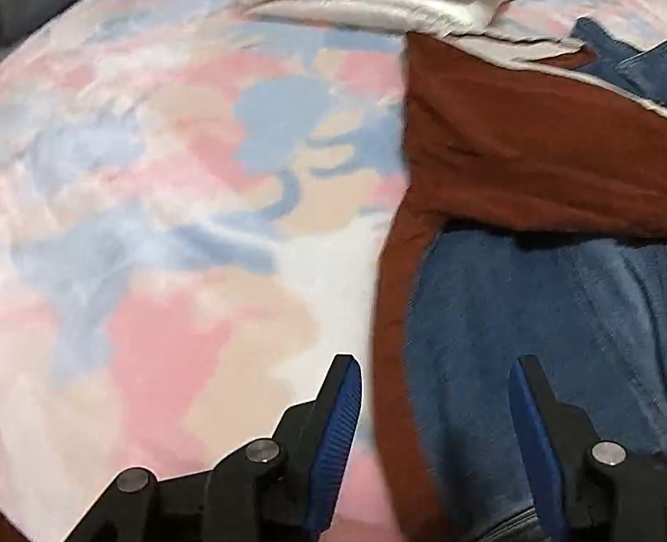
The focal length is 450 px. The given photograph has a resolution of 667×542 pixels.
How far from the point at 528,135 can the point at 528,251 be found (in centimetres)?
10.1

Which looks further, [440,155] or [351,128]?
[351,128]

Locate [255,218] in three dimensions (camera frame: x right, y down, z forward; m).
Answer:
(-0.048, -0.031, 0.268)

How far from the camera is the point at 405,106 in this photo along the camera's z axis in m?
0.32

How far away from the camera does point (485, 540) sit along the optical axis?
133 millimetres

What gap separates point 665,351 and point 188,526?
0.23 m

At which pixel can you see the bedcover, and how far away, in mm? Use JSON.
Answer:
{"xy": [106, 214], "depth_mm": 266}

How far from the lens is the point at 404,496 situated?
16.4 centimetres

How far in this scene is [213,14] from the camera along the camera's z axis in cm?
45.1

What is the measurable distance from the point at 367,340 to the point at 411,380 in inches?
1.34

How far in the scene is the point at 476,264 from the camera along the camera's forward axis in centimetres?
22.2

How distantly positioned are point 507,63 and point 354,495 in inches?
14.63

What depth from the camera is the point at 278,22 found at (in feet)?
1.43

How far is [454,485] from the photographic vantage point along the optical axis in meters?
0.15

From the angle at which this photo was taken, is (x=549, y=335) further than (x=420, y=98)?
No

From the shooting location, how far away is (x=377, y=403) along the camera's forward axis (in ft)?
0.61

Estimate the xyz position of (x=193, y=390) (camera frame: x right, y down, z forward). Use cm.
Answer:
(-6.4, 5.3, 18.9)

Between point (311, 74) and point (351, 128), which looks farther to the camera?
point (311, 74)
